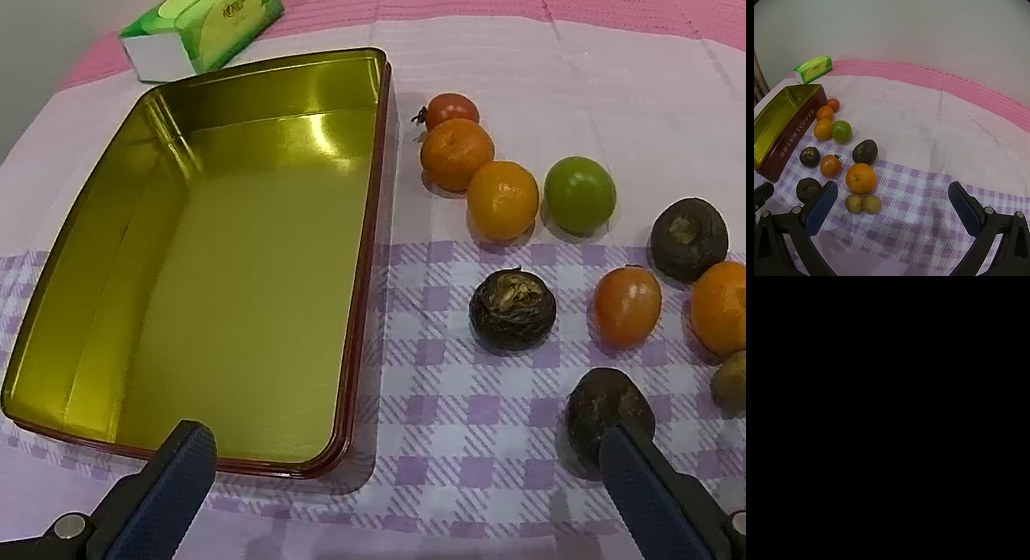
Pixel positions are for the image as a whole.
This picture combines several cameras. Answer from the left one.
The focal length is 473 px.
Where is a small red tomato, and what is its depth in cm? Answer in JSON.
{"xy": [451, 107], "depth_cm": 25.1}
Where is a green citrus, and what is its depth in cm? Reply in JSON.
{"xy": [580, 196], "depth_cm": 20.6}
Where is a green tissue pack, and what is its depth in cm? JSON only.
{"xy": [203, 22], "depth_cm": 32.0}
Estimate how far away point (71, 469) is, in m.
0.184
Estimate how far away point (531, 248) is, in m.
0.225
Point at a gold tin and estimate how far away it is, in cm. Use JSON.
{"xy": [369, 259], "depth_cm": 17.2}
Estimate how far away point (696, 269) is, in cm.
19.1
